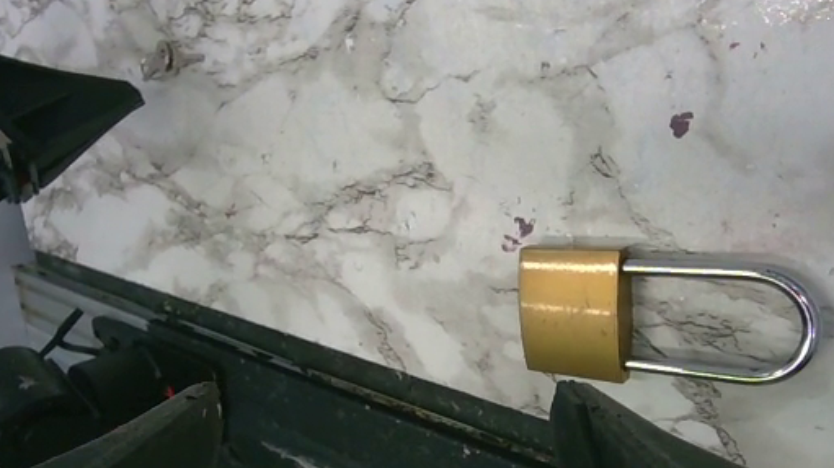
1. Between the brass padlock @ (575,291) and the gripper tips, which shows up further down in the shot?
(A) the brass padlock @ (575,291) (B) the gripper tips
B
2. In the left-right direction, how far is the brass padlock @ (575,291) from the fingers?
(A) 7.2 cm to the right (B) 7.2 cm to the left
A
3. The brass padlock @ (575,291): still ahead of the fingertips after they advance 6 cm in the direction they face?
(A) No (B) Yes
B
